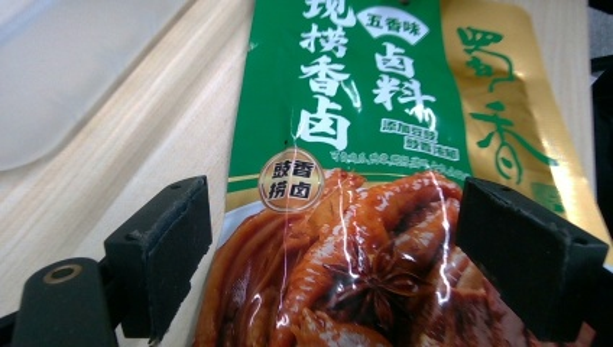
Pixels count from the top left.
the spot at (32, 259) depth value = 0.104 m
the spot at (314, 29) depth value = 0.159 m
the packet located at (347, 130) depth value = 0.130 m
the spot at (216, 52) depth value = 0.154 m
the spot at (117, 91) depth value = 0.136 m
the spot at (126, 60) depth value = 0.132 m
